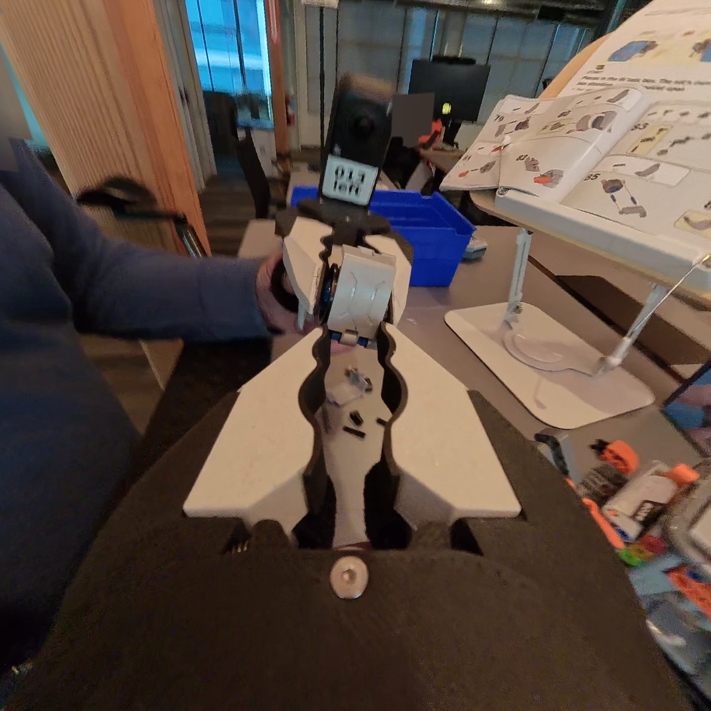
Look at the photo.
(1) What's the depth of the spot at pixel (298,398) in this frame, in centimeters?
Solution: 9.0 centimeters
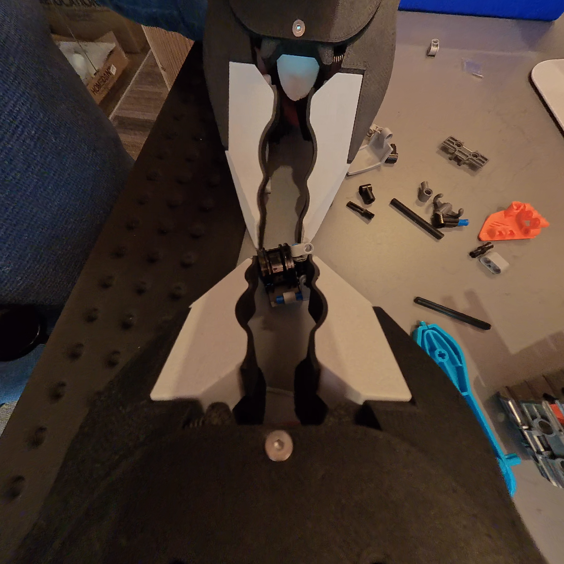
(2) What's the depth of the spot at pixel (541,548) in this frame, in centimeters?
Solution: 11.8 centimeters
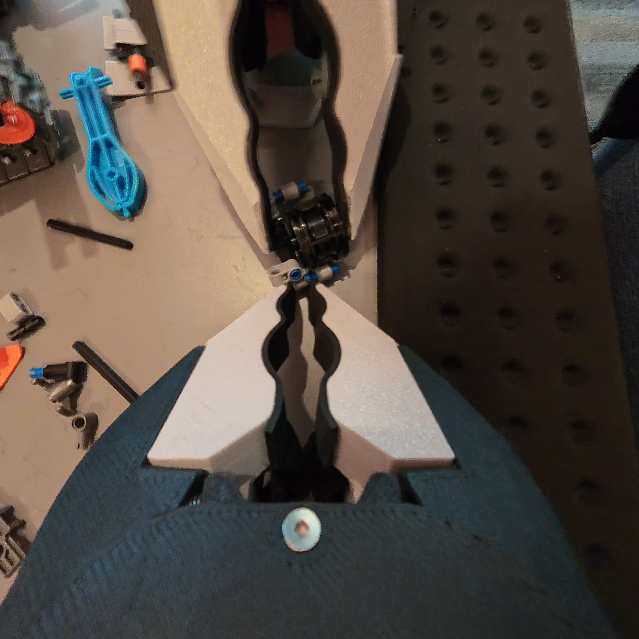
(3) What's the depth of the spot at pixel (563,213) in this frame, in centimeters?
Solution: 14.1 centimeters
